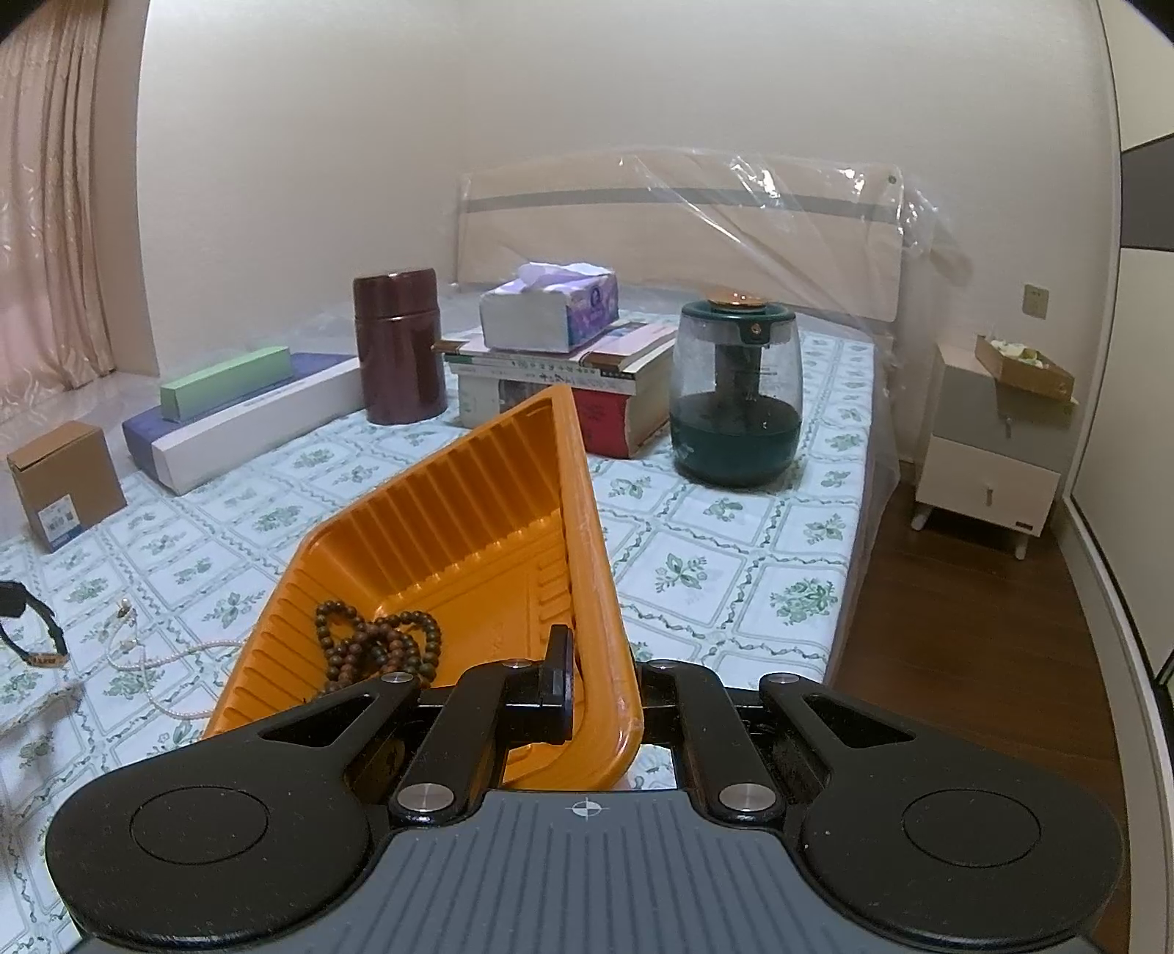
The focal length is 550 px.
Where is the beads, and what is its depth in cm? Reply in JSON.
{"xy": [382, 643], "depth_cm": 27.9}
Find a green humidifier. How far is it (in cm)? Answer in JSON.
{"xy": [738, 388], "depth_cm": 43.9}
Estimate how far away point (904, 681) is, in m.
0.904
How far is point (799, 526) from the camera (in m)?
0.414
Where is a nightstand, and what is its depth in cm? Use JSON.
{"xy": [991, 454], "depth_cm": 110.0}
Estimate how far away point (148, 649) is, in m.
0.283
